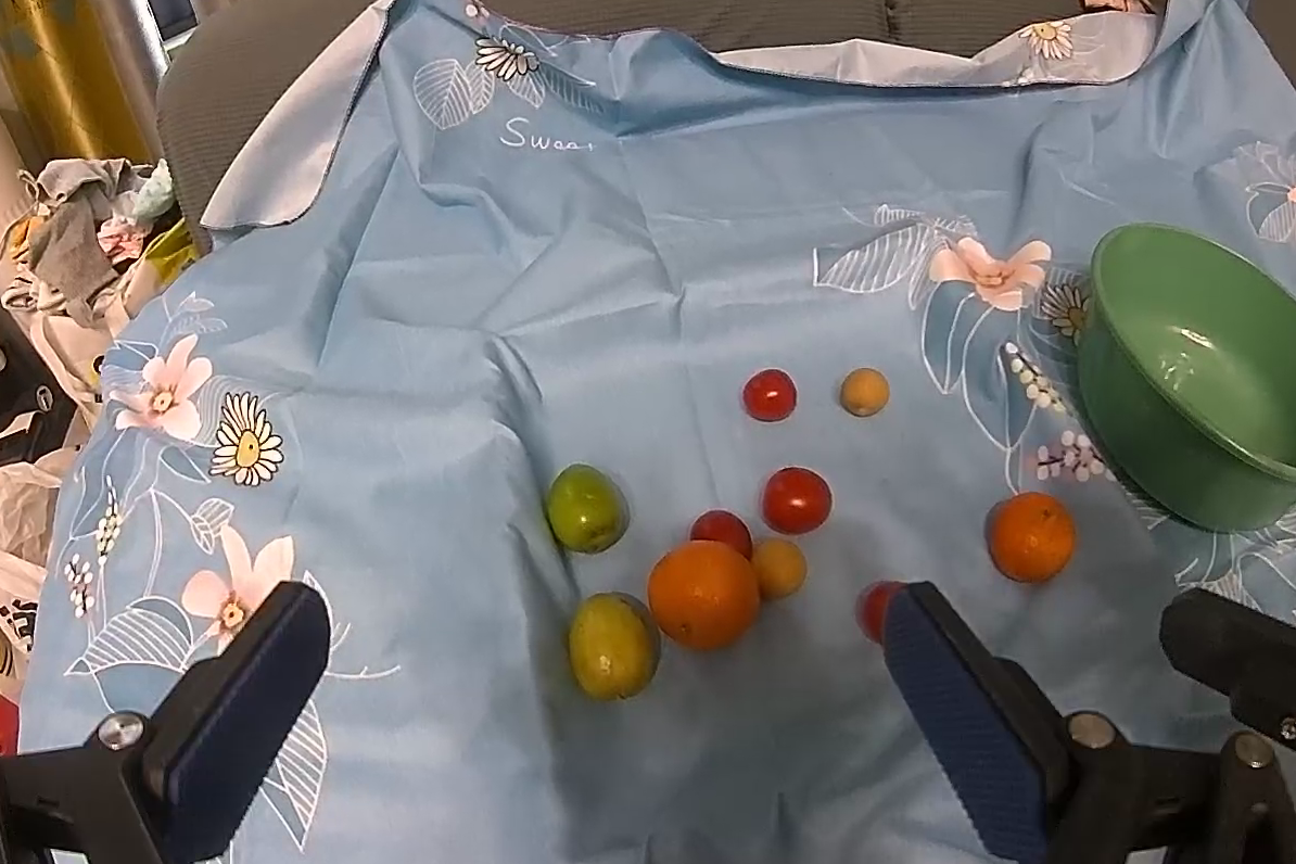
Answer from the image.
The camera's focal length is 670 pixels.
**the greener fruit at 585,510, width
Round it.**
I'd say 4 cm.

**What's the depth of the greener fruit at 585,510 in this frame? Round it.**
That's 29 cm.

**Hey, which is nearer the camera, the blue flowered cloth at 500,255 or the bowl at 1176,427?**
The bowl is in front.

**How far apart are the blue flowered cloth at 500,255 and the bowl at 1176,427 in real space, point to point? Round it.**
Straight line: 44 cm.

